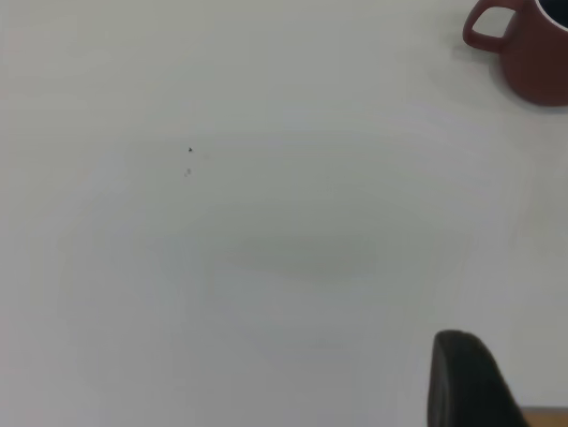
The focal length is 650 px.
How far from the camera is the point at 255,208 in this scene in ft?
1.76

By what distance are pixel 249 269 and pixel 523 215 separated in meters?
0.22

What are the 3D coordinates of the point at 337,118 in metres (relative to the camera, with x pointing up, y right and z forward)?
(0.083, 0.047, 0.577)

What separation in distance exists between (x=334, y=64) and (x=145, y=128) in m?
0.18

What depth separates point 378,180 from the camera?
1.789ft

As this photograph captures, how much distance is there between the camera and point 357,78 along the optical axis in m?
0.60

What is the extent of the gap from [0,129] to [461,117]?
1.323ft

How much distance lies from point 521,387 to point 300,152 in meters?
0.25

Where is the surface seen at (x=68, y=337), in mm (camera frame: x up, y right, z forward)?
(-93, -161, 493)

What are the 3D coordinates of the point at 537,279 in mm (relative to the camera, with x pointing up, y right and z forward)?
(-50, 192, 498)

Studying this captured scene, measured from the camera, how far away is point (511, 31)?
0.56 metres

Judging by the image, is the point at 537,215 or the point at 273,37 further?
the point at 273,37

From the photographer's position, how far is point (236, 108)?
0.59 m

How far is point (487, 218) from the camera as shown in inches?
20.63

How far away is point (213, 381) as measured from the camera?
18.60 inches

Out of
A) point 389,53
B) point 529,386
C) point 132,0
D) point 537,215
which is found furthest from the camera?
point 132,0

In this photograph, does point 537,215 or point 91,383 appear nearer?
point 91,383

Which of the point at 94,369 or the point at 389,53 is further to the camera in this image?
the point at 389,53

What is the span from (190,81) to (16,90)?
15.8 centimetres

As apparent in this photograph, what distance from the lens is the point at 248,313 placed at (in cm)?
49.6

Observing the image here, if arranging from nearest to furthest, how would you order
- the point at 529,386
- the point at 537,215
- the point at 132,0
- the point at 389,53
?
1. the point at 529,386
2. the point at 537,215
3. the point at 389,53
4. the point at 132,0

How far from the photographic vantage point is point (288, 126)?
57.5cm

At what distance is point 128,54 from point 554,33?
1.214ft
